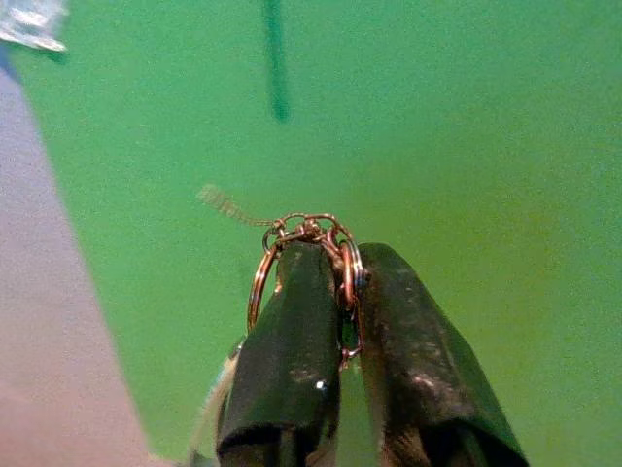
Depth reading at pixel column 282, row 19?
By my estimate, pixel column 282, row 19 is 9.6cm from the camera.
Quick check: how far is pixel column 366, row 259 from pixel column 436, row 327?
The actual distance between pixel column 366, row 259 and pixel column 436, row 327 is close to 2.5cm.
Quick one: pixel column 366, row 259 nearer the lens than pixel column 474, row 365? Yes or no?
No.
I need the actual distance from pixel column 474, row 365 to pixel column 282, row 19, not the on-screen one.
Straight-line distance, pixel column 474, row 365 to pixel column 282, row 19: 8.7cm.
